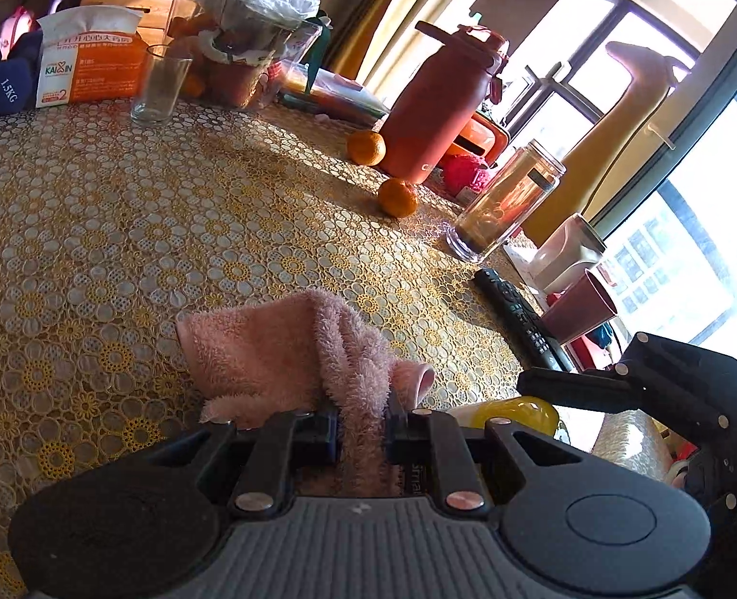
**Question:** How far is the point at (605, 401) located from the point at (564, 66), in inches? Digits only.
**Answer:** 121.7

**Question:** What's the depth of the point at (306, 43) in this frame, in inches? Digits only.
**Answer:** 14.4

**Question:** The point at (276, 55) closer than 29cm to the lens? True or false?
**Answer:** false

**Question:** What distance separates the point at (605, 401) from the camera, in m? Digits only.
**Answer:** 0.129

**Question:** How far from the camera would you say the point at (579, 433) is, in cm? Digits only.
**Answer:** 37.0

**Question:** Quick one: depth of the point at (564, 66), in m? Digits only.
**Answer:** 2.089

